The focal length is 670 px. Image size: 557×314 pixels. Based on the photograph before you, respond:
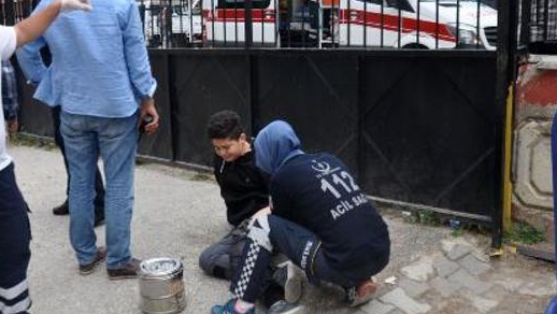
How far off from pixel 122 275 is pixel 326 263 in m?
1.39

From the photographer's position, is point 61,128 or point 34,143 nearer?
point 61,128

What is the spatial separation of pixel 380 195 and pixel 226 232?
1.20 meters

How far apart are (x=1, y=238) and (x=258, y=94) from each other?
3046mm

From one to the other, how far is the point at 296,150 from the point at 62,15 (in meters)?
1.49

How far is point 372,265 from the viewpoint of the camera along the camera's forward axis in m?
3.33

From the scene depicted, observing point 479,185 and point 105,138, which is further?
point 479,185

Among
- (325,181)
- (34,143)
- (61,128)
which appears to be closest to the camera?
(325,181)

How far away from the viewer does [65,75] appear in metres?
3.76

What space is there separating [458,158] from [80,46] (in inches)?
101

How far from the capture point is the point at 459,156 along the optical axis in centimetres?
456

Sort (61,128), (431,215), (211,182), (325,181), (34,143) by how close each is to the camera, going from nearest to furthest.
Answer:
(325,181) → (61,128) → (431,215) → (211,182) → (34,143)

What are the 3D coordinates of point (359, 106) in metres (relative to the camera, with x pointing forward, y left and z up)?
(5.01, -0.61, 0.38)

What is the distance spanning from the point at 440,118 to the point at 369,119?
0.58 meters

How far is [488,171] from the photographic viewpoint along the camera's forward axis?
14.6 feet

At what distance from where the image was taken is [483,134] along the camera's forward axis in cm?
442

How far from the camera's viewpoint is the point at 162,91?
21.8 feet

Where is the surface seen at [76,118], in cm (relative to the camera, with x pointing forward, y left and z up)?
(375, 115, 22)

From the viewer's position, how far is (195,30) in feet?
25.9

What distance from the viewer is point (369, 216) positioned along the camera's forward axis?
3347 millimetres

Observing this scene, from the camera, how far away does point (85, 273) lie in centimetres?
412

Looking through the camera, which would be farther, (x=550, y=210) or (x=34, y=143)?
(x=34, y=143)

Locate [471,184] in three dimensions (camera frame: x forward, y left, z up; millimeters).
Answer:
(4551, -1299, -183)
